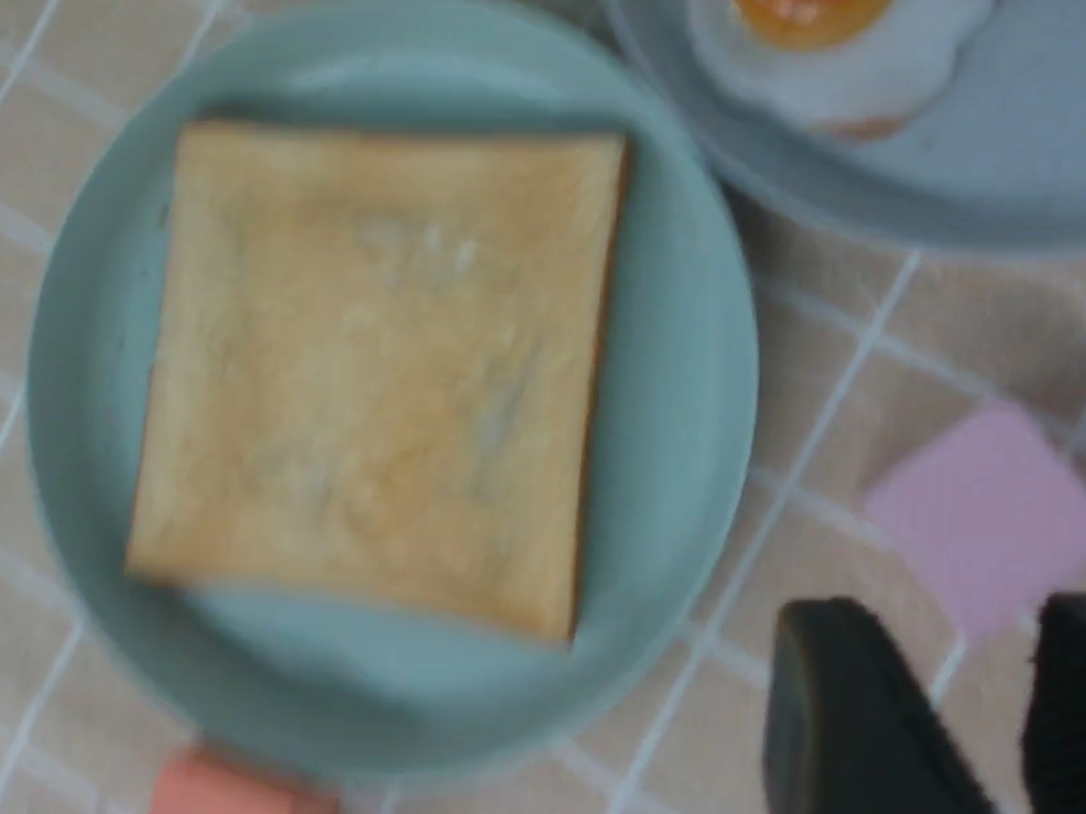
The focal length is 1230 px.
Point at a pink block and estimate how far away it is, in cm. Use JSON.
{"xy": [986, 508], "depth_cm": 24.5}
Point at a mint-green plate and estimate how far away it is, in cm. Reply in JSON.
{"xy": [348, 691], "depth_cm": 31.1}
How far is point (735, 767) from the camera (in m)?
0.29
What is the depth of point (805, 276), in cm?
29.2
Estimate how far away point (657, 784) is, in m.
0.29
